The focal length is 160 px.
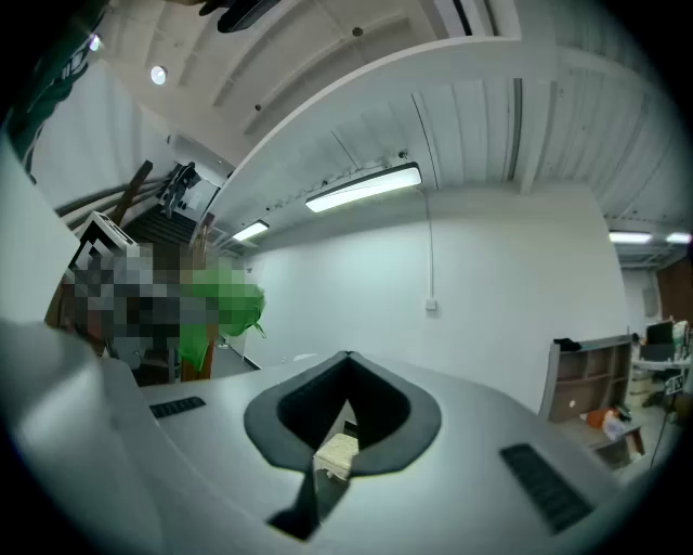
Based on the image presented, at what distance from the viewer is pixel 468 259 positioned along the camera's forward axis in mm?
1125

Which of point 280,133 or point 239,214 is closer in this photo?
point 280,133

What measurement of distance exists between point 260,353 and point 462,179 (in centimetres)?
335.4

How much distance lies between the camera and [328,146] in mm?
1231

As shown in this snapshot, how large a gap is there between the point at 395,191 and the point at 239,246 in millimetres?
3557

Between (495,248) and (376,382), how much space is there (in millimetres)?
1504

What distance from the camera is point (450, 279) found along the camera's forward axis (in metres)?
1.165

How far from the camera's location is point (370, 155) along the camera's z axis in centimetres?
128.4

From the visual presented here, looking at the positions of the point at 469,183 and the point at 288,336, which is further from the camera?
the point at 288,336

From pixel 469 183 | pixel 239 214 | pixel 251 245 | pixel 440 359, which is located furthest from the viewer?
pixel 251 245

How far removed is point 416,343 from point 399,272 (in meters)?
0.609

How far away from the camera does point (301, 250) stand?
224.8 centimetres

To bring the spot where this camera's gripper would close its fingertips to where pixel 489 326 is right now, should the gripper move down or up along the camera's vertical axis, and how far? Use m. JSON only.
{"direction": "down", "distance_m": 0.305}

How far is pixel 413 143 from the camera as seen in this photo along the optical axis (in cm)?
109.8

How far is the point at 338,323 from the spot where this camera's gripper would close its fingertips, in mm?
1543

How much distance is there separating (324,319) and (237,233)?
6.790 ft

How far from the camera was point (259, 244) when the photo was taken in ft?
10.293

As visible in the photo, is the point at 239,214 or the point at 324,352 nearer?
the point at 324,352

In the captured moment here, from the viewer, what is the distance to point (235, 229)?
2778 millimetres

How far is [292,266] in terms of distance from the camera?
7.426 feet

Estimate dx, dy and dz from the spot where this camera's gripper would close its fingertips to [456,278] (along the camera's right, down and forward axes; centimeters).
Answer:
(84.9, -3.9, 103.7)

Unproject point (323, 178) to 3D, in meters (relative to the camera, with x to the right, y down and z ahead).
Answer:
(-0.269, -1.048, 1.592)

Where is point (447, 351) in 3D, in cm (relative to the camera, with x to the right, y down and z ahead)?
(72.4, 55.1, 102.7)

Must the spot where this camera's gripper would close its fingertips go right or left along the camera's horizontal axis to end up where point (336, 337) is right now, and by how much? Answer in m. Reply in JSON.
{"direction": "left", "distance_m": 0.113}

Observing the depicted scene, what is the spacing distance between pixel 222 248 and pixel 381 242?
3757 millimetres

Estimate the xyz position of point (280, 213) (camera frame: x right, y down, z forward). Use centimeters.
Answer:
(-99.6, -93.5, 223.6)

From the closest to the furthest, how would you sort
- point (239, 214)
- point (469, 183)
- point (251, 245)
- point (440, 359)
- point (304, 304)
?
point (440, 359) → point (469, 183) → point (304, 304) → point (239, 214) → point (251, 245)
